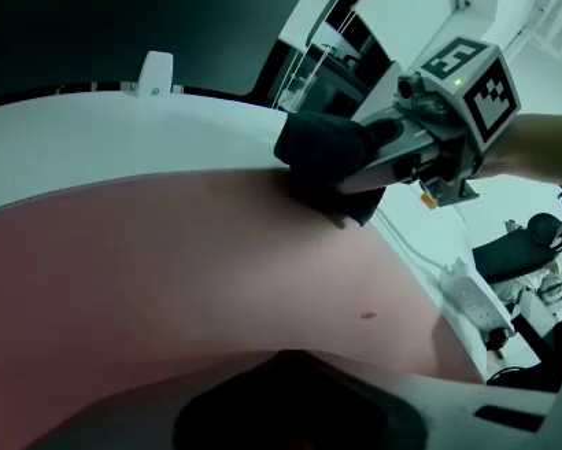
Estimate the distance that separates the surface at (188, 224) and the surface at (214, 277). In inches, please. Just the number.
1.6
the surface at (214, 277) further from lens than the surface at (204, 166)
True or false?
false
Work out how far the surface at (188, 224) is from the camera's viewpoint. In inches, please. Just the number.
5.0
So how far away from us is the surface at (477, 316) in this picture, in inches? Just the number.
8.8
